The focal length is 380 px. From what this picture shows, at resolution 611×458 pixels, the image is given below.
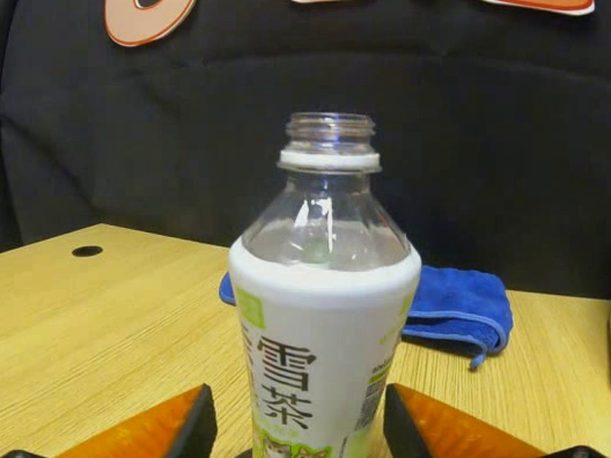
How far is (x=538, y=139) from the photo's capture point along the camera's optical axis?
1.000ft

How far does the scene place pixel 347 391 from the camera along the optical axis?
0.316 ft

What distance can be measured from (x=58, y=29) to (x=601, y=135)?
0.82 m

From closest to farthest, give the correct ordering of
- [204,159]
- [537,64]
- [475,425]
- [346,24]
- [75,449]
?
[75,449] < [475,425] < [537,64] < [346,24] < [204,159]

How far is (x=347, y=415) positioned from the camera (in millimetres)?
102

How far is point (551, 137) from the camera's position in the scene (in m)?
0.30

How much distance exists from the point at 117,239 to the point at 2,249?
485 millimetres

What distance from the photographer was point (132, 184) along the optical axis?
0.57m

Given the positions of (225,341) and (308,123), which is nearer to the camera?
(308,123)

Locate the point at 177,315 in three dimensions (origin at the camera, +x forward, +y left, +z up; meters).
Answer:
(0.342, 0.127, -0.097)

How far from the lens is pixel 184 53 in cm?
43.7

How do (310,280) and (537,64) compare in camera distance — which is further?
(537,64)

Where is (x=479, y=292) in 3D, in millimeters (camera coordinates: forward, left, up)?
(345, -180, -73)

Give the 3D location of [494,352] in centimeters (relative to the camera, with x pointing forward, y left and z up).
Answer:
(27.6, -16.7, -12.2)

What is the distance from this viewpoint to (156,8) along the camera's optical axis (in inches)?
16.49

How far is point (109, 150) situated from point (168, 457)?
1.970 ft

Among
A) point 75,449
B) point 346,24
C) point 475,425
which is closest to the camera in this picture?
point 75,449

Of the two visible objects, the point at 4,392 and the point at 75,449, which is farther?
the point at 4,392

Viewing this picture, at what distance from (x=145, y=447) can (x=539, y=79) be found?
419mm

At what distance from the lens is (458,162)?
353 millimetres

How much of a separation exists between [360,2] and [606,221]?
377 millimetres

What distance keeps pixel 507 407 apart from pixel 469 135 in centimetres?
28.6

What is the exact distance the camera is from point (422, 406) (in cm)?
12.2
